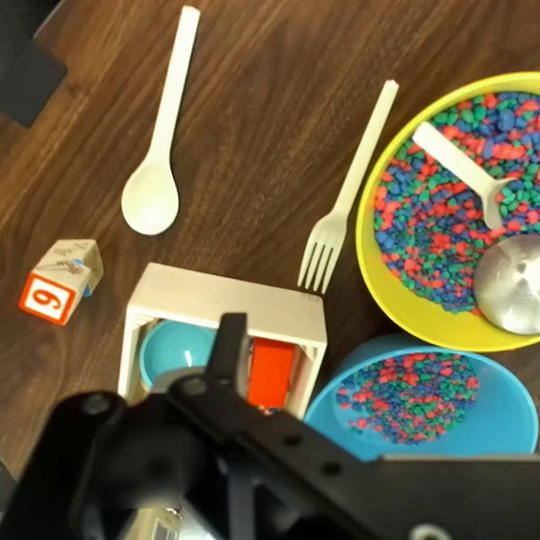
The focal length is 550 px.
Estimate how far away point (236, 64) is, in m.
0.342
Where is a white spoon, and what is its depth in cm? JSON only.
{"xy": [151, 197], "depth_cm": 37.4}
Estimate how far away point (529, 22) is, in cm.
33.3
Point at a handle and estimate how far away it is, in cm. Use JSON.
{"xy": [388, 94], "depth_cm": 34.8}
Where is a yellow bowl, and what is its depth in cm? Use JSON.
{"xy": [454, 331], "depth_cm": 37.3}
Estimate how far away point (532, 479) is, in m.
0.091
